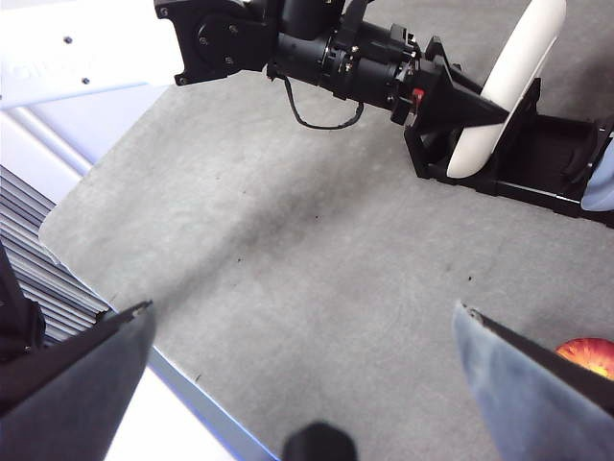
[INFO] the surface at <438, 323> camera range (inches): 17.1
[INFO] the surface at <188, 334> vs the surface at <568, 251> closest: surface at <568, 251>
[INFO] range to the surface at <289, 386> (inches): 18.1
[INFO] the surface at <457, 438> vs the surface at <90, 182> closest: surface at <457, 438>
[INFO] distance from camera to the surface at <503, 221> (inches): 18.5
